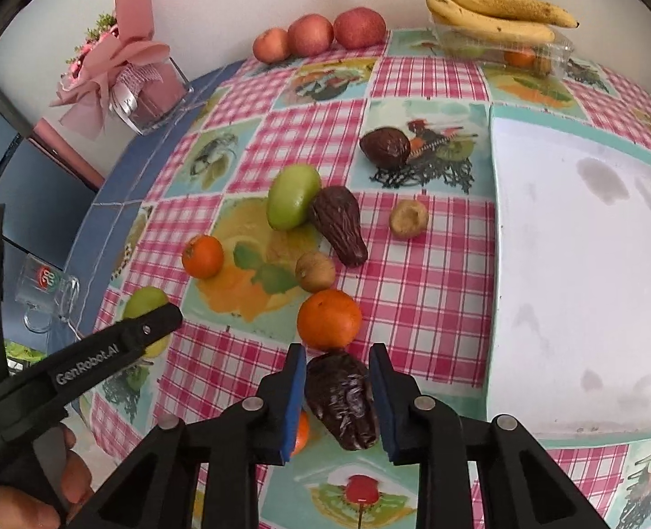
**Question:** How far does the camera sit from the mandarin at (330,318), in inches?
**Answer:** About 5.5 inches.

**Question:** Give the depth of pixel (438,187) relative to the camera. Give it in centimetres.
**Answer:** I'd say 18.1 centimetres.

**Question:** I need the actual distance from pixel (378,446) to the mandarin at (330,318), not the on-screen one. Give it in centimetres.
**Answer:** About 7.8 centimetres, straight-line.

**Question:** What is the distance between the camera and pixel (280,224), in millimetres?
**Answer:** Estimated at 188 millimetres.

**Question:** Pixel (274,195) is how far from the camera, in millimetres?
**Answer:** 185 millimetres or so.

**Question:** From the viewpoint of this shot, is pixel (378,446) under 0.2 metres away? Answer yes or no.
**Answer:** yes

